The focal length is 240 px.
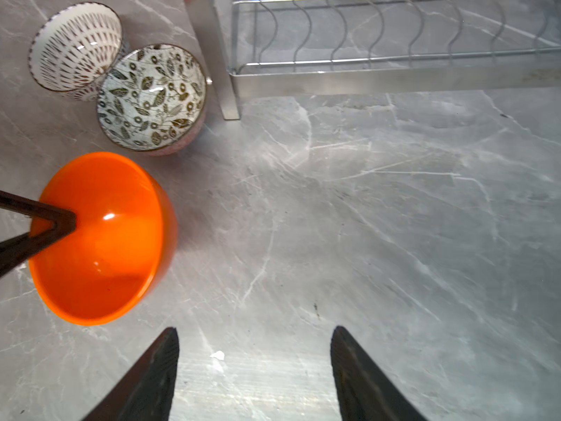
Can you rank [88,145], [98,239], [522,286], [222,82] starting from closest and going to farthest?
[98,239], [222,82], [522,286], [88,145]

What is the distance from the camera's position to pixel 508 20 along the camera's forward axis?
0.31 meters

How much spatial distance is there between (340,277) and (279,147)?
147 millimetres

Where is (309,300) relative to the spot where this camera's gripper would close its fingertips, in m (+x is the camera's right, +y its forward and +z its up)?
(0.037, 0.146, -0.034)

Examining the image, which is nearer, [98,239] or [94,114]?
[98,239]

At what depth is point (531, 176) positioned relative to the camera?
0.27 metres

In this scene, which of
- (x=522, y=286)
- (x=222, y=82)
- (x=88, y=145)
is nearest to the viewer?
(x=222, y=82)

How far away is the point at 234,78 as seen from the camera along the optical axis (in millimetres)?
218

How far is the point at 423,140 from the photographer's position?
0.909 feet

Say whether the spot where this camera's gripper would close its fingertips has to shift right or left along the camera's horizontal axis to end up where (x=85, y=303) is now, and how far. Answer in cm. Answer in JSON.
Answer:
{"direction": "left", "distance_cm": 12.9}

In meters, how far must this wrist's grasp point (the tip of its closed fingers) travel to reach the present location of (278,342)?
0.15

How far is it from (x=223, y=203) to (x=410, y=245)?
198 millimetres

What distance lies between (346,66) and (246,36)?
13.6 centimetres

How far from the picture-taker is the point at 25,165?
267mm

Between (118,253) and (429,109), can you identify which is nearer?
(118,253)

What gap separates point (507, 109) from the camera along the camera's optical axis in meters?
0.28

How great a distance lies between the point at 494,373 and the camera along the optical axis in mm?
232

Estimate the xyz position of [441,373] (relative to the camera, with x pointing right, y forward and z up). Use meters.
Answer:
(0.142, 0.231, -0.135)

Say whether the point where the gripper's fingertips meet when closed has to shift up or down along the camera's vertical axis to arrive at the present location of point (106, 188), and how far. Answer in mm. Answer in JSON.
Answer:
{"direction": "up", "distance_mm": 66}

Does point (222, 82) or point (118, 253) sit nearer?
point (118, 253)

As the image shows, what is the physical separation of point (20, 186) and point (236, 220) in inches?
11.00

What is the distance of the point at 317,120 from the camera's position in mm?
281

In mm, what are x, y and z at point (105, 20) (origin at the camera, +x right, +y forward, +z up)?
(-211, 258, 213)

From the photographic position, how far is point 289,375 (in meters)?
0.23

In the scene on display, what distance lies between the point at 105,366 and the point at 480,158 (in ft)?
1.44

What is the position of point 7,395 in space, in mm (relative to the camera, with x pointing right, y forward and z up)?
(-281, 217, -179)

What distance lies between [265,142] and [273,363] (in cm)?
21.6
